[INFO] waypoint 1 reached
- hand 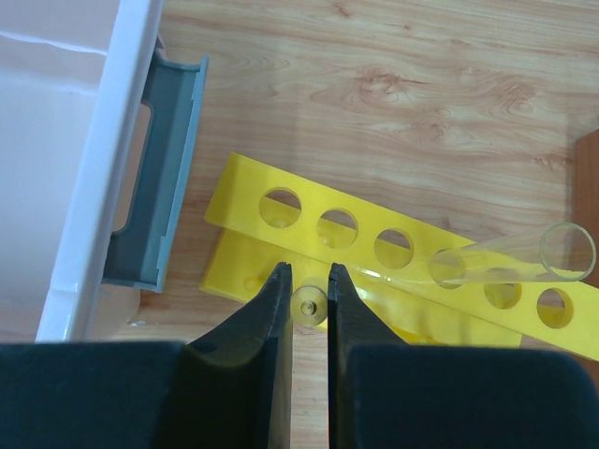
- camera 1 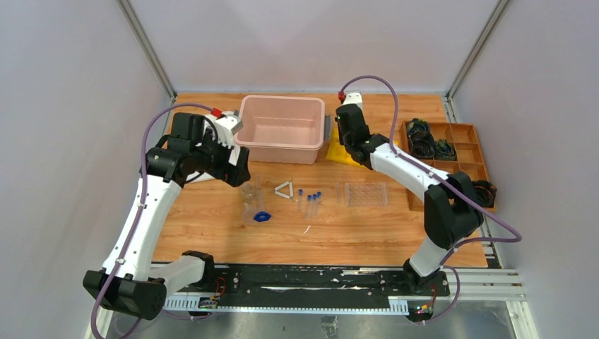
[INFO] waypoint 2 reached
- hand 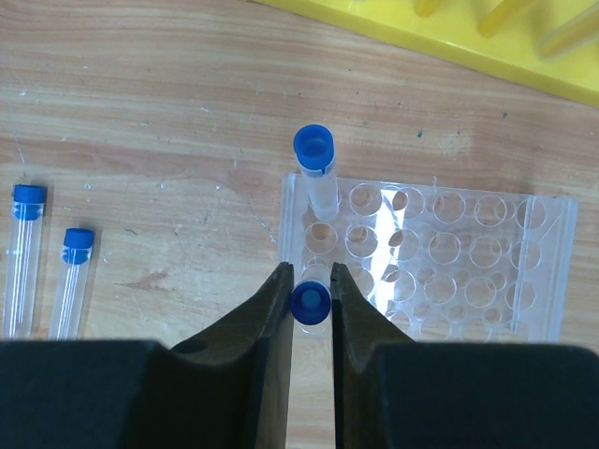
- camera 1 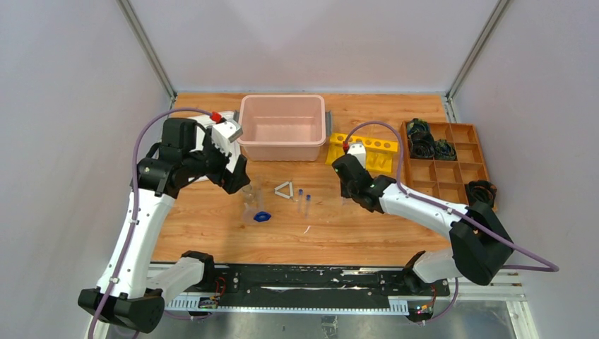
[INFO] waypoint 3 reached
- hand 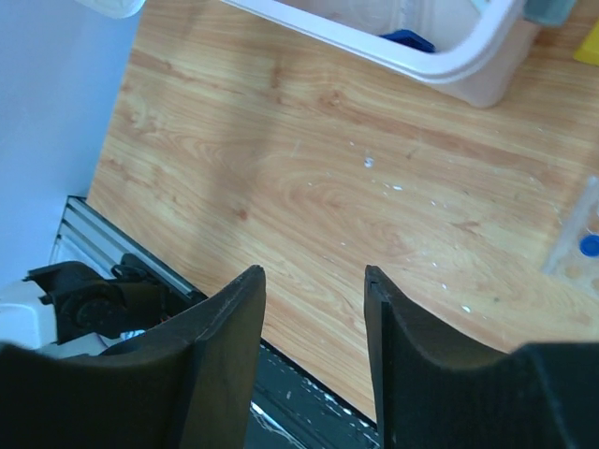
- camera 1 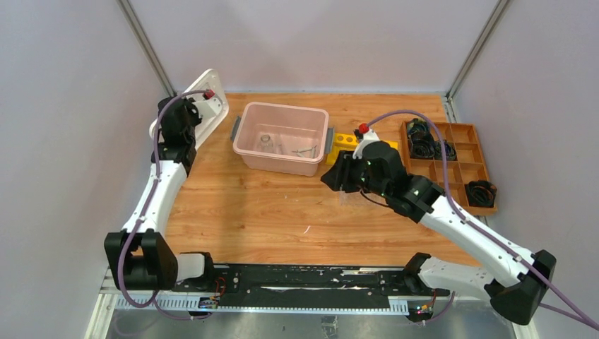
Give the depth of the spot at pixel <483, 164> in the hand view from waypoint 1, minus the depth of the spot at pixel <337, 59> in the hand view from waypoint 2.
11.2cm

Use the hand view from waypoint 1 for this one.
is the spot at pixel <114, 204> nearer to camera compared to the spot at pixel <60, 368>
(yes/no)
no

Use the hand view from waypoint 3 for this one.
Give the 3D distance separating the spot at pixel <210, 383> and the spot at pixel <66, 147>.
74.0cm

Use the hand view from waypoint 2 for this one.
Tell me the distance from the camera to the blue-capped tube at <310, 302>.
11.8cm

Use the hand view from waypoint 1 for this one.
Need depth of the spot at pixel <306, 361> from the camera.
28.7cm

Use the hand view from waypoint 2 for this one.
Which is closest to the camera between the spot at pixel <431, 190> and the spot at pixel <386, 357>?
the spot at pixel <386, 357>

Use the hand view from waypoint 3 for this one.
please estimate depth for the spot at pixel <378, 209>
38.7cm

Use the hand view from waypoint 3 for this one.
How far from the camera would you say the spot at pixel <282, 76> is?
47.1cm

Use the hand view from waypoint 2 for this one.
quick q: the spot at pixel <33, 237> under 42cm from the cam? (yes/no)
yes

